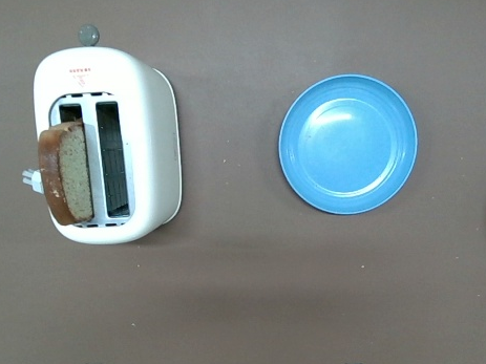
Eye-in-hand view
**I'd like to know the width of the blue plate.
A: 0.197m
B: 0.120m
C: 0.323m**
A: 0.197m

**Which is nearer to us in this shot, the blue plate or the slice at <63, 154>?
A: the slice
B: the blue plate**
A: the slice

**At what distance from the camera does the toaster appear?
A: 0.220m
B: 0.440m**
B: 0.440m

